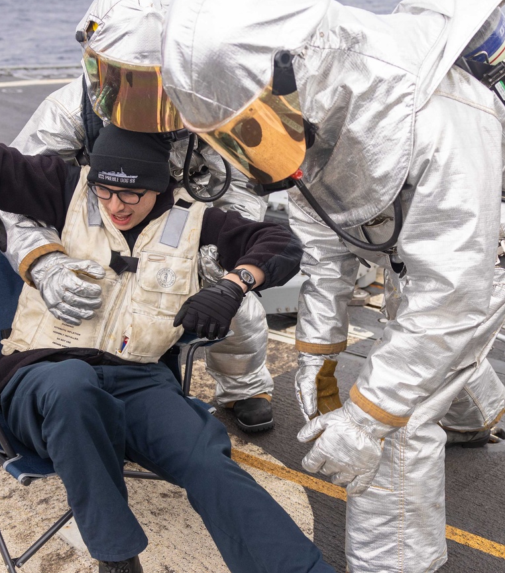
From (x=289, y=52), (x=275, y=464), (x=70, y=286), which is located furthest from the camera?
(x=275, y=464)

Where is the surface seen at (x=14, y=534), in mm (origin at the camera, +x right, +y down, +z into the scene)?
(-820, 854, 2450)

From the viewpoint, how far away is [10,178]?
8.06 feet

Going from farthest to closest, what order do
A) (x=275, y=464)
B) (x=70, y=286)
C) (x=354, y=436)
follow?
(x=275, y=464) → (x=70, y=286) → (x=354, y=436)

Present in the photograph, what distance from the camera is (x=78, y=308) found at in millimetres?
2330

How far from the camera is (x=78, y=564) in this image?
2.33 m

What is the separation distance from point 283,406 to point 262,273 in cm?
124

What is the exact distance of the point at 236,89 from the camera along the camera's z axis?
1.54 metres

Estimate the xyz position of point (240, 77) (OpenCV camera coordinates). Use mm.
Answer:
(-24, -438, 1531)

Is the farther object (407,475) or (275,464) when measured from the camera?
(275,464)

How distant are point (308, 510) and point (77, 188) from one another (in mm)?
1442

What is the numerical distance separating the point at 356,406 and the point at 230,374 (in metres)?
1.36

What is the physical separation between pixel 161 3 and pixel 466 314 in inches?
62.8

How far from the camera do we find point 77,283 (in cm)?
231

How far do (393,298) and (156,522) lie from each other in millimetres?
1162

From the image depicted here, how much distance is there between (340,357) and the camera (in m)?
3.87

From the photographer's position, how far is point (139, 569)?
2142 millimetres

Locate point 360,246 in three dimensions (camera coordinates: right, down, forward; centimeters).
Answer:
(27, -10, 184)

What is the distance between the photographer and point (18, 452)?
2237mm

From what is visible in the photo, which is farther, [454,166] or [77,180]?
[77,180]

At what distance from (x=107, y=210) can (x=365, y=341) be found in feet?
6.63

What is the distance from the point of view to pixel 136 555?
209cm

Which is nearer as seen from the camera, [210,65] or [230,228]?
[210,65]
